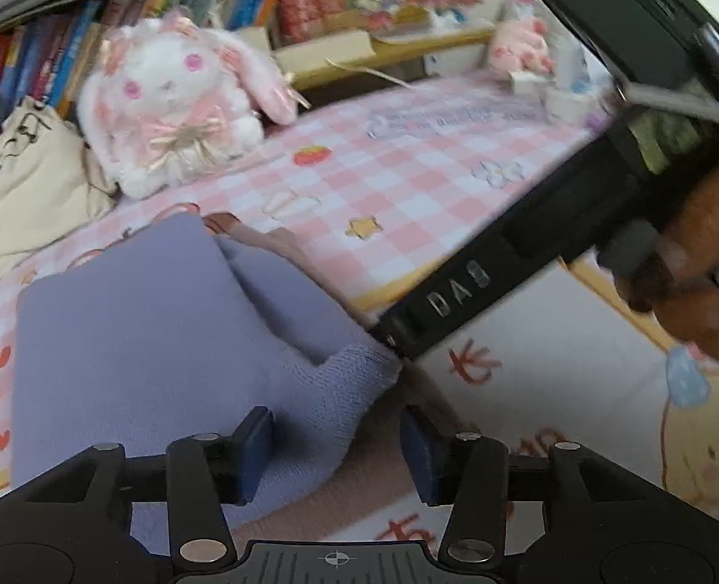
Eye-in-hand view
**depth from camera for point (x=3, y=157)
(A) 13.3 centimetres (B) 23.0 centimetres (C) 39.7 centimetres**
C

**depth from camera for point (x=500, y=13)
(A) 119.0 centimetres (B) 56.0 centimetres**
B

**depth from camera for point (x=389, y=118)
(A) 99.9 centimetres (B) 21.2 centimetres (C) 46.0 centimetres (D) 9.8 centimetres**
C

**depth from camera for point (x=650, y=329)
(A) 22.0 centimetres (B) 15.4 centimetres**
A

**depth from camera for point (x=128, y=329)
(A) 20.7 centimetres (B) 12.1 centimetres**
A

